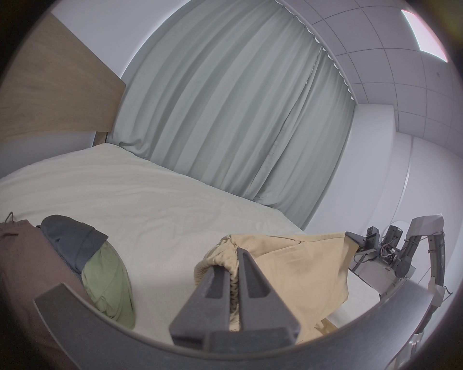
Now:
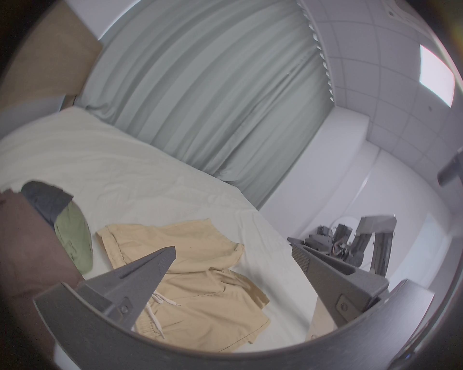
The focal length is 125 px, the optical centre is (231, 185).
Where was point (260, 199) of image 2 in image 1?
[304, 218]
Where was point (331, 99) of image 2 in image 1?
[352, 98]
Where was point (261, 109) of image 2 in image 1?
[290, 124]
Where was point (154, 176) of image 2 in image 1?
[198, 208]
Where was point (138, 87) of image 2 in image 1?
[169, 121]
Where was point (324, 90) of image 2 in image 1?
[344, 91]
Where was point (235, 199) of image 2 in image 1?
[281, 222]
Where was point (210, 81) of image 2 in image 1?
[236, 105]
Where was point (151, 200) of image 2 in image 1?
[199, 235]
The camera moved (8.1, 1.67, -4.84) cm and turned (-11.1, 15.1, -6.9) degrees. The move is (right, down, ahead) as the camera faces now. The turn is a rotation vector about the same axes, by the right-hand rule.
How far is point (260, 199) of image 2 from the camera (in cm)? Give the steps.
Same point in image 1: (304, 218)
Lens distortion: too large to triangulate
Depth by eye ≈ 218.8 cm
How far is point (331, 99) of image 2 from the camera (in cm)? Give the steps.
Same point in image 1: (352, 98)
Lens distortion: too large to triangulate
Depth by eye ≈ 174.1 cm
